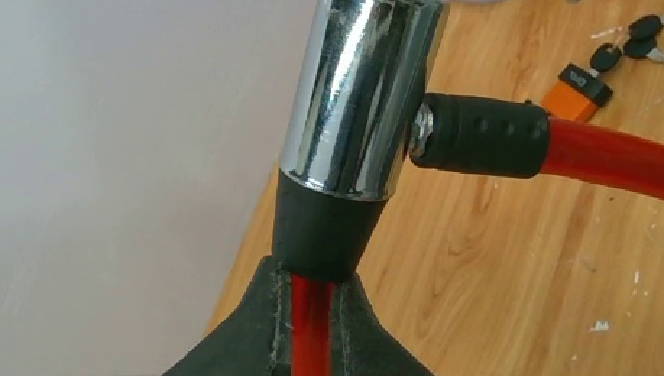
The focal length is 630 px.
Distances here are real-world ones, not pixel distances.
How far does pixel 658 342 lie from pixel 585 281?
0.067 m

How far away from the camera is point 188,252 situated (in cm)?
76.4

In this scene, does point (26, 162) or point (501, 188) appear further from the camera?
point (26, 162)

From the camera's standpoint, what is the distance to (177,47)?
73.2 cm

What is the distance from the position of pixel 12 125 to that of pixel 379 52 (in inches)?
24.22

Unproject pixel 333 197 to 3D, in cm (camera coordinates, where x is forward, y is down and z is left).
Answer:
(11.9, 0.2, 0.0)

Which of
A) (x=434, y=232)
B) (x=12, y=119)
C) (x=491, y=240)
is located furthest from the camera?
(x=12, y=119)

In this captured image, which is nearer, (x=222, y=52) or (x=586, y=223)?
(x=586, y=223)

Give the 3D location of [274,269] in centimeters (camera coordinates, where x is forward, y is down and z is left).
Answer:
(13.0, 1.7, 1.2)

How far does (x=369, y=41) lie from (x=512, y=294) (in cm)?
42.2

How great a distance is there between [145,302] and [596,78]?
53.9 cm

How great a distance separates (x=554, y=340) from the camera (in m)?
0.454

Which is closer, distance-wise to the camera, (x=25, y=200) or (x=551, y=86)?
(x=551, y=86)

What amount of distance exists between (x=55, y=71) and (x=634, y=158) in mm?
632

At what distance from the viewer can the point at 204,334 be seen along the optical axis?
78.7 cm

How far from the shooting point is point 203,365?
8.5 centimetres

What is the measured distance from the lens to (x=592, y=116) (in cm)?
51.1

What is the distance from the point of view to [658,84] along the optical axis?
48.1 cm

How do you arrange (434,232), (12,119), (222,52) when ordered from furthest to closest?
(222,52)
(12,119)
(434,232)

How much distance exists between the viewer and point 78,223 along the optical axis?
2.218ft

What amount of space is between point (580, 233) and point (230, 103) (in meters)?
0.462

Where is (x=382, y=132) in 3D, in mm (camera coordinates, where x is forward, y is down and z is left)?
(116, -10, -9)

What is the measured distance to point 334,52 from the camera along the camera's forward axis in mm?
112
